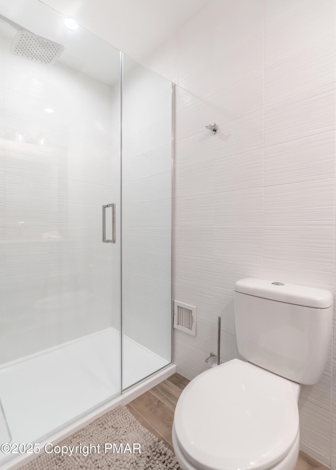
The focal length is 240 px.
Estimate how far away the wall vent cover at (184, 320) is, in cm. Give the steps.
Edge pixels: (175, 300), (195, 336)
True span ≈ 28.2 cm
Apparent span = √((195 - 175)² + (336 - 300)²) = 41 px
Depth = focal length × true span / apparent span = 240 × 28.2 / 41 = 165.1 cm
